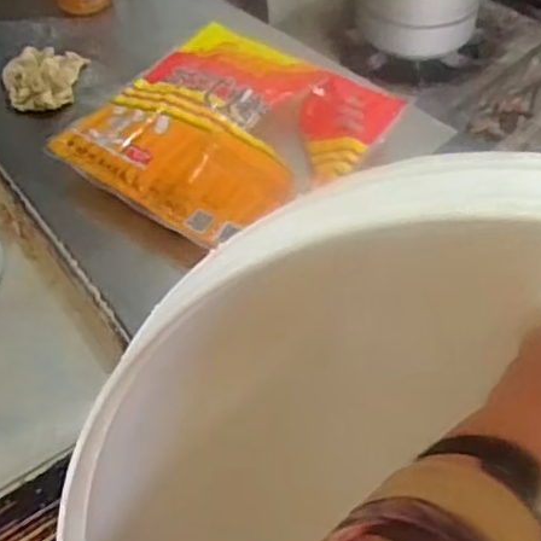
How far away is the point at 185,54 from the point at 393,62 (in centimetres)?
83.0

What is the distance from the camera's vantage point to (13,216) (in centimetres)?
54.9

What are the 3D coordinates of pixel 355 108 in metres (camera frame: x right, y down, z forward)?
(0.090, -0.168, 0.799)

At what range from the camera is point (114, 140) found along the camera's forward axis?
0.80m

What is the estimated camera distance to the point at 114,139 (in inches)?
31.55

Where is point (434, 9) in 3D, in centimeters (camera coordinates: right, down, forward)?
(31.2, -49.2, 146.5)

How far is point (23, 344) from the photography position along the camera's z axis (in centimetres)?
48.2

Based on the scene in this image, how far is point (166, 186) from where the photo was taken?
0.75 m

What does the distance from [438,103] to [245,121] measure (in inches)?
31.69

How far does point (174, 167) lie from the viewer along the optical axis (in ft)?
2.51

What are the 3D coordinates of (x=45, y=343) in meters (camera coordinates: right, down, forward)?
(-0.145, 0.048, 0.480)

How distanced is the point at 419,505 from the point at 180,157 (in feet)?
1.76

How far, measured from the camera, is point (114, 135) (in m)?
0.80

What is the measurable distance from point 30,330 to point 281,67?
48.7 centimetres

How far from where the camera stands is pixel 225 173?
0.76 metres

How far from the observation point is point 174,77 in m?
0.86

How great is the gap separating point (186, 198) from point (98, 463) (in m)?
0.49
